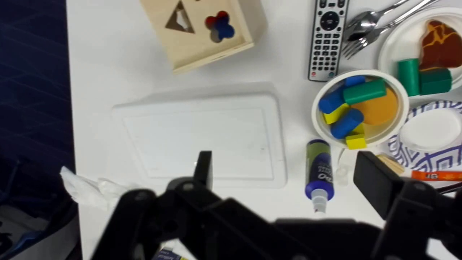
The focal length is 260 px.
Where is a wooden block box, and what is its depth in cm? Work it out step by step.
Position in the image: (195, 47)
Edges: (157, 36), (261, 36)
Size in the image = 261 - 157 = 104 px
Actual size ≈ 15.6 cm
Depth = focal length · actual size / size in the image = 260 · 15.6 / 104 = 39.0 cm
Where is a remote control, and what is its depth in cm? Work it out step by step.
Position in the image: (327, 35)
Edges: (312, 37), (341, 41)
Size in the image = √((341 - 312)² + (41 - 37)²) = 29 px
Actual size ≈ 4.8 cm
Depth = focal length · actual size / size in the image = 260 · 4.8 / 29 = 43.0 cm
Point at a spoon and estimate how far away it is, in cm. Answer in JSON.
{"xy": [361, 25], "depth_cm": 43.2}
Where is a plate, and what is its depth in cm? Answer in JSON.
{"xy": [426, 145], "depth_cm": 51.1}
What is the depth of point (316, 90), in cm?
52.2
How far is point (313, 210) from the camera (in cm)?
68.5
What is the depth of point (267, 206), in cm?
72.0
